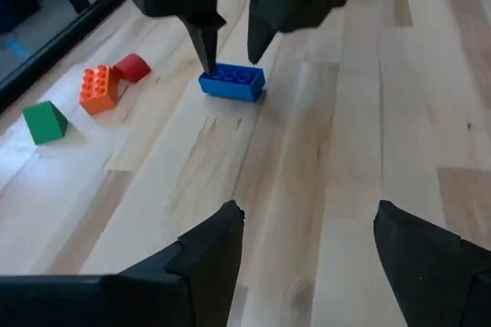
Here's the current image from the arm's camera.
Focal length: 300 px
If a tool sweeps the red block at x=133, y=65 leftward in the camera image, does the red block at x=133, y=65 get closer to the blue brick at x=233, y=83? no
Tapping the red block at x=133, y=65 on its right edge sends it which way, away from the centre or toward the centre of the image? away from the centre
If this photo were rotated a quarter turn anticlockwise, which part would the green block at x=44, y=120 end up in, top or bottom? bottom
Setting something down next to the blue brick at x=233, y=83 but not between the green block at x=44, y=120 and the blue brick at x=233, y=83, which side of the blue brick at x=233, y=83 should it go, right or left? right
